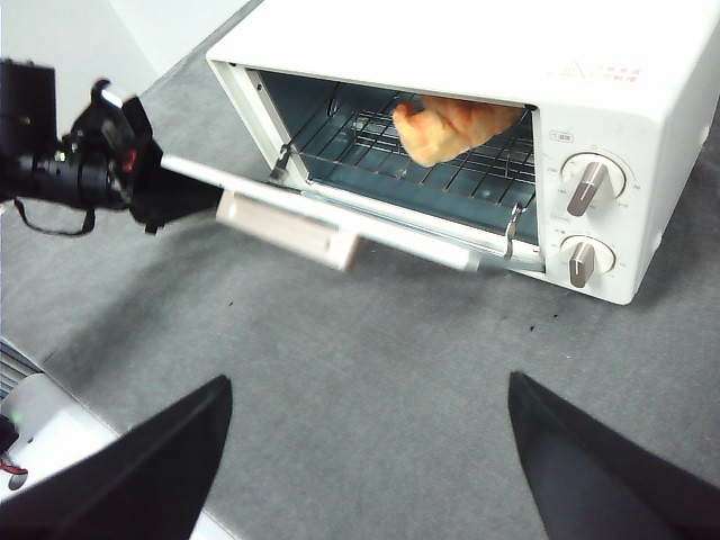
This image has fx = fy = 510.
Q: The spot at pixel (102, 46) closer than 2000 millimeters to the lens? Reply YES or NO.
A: YES.
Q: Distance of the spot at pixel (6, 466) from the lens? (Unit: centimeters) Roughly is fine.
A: 48
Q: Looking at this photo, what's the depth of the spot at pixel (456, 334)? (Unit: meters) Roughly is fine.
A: 0.43
